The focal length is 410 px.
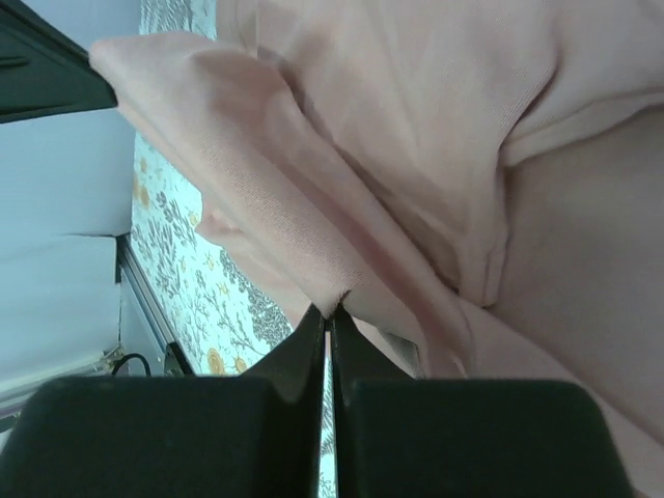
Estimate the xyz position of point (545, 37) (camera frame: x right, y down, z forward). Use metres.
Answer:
(0.063, -0.064, 0.120)

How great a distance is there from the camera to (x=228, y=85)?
0.571 ft

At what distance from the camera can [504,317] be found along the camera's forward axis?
154 millimetres

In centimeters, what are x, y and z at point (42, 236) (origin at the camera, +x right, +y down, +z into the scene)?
(-36.1, -2.2, 50.2)

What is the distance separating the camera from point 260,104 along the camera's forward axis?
0.605ft

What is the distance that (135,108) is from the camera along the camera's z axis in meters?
0.180

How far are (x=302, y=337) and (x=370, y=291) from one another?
3.5cm

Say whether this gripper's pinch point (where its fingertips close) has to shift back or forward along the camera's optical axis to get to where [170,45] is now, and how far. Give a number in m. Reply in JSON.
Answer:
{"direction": "forward", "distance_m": 0.033}

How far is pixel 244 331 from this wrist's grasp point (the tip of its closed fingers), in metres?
0.198

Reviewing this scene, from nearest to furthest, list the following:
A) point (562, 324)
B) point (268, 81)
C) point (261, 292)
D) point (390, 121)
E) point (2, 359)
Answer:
point (562, 324), point (390, 121), point (268, 81), point (261, 292), point (2, 359)

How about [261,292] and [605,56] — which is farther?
[261,292]

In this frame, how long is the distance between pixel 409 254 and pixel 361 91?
0.076m

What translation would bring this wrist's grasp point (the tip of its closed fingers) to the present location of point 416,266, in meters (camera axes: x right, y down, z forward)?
(0.033, -0.014, 0.006)

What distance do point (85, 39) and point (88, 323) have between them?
0.435 metres

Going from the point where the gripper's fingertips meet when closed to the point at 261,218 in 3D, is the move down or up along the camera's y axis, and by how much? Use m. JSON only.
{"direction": "up", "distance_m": 0.032}

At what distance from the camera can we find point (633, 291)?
12.1 centimetres

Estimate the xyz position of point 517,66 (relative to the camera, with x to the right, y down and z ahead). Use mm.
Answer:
(58, -58, 126)

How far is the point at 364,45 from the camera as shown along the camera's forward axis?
0.172m

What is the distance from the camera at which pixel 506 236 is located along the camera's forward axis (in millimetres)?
148

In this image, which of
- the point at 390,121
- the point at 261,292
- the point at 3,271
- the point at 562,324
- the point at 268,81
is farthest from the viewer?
the point at 3,271

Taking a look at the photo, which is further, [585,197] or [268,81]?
[268,81]

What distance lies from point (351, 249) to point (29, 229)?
1.672 ft

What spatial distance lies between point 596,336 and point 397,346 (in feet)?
0.211

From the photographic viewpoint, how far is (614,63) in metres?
0.114

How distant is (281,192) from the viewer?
15.2cm

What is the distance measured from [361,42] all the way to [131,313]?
1.901 feet

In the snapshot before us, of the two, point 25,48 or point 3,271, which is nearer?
point 25,48
